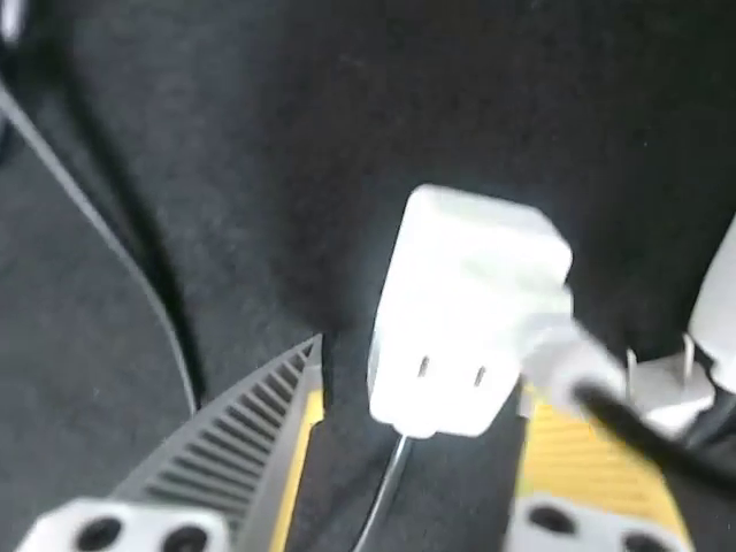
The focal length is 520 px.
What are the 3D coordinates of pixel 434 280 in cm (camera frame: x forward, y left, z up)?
(8.2, -1.2, -0.2)

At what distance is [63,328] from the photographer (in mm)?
121

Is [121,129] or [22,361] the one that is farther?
[22,361]

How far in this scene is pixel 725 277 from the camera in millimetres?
110

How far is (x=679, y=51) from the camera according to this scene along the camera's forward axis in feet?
0.307

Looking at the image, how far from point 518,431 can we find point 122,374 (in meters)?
0.103

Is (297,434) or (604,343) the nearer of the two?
(297,434)

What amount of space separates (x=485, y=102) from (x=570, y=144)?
1.9cm

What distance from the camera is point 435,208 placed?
8.9 centimetres

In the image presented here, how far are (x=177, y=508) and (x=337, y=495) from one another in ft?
0.276

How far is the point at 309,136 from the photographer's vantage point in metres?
0.100

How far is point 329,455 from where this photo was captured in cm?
14.4

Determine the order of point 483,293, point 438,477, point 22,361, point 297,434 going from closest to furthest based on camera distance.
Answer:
point 483,293 → point 297,434 → point 22,361 → point 438,477

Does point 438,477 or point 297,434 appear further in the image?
point 438,477

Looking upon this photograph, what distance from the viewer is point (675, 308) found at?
0.399ft

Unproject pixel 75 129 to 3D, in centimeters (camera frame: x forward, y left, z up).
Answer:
(9.8, 5.2, 2.6)

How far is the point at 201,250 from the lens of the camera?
0.365ft

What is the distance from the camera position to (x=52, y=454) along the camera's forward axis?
0.142m

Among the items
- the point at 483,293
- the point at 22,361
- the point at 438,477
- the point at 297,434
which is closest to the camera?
the point at 483,293

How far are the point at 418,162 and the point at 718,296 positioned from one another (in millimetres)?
71

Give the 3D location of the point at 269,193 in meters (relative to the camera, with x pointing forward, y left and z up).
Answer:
(0.105, 0.017, 0.015)

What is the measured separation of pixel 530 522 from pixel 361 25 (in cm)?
8.2
